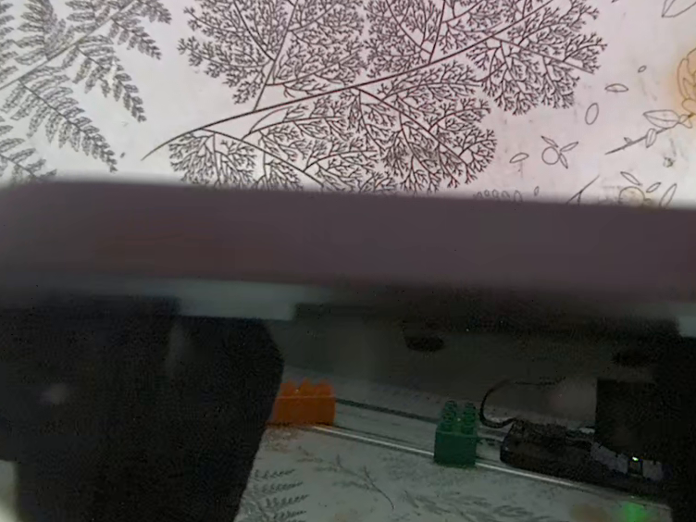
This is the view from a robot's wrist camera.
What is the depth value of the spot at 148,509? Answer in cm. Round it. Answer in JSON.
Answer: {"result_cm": 8}
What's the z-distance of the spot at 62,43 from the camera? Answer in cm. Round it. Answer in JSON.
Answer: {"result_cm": 22}
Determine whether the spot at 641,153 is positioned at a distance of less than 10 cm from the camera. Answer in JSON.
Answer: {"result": false}
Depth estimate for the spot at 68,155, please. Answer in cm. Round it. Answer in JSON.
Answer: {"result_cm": 22}
